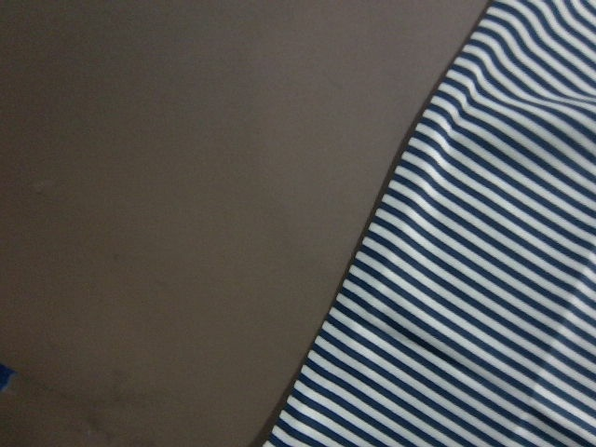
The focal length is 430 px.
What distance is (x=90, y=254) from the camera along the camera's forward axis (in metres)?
0.181

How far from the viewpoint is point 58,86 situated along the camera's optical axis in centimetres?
18.4

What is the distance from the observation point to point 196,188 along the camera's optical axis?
0.594 ft

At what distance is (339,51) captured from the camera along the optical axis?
0.587 feet

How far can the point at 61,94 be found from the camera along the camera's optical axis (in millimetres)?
184

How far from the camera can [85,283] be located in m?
0.181

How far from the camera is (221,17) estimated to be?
18.1 centimetres

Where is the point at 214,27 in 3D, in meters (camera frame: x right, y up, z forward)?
(-0.035, 0.083, 0.181)

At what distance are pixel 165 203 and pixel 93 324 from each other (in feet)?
0.193

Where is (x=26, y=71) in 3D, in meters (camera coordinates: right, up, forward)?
(-0.116, 0.066, 0.184)

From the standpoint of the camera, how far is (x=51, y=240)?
0.598 ft

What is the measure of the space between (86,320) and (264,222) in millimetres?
85

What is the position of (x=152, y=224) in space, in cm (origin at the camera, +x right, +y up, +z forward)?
(-6.1, 0.0, 18.1)

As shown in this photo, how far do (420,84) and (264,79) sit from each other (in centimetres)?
6.5

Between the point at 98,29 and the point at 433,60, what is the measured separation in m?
0.143

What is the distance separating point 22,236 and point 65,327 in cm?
4.3

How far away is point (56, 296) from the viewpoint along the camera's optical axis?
18.2 cm

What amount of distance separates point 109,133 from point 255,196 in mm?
68
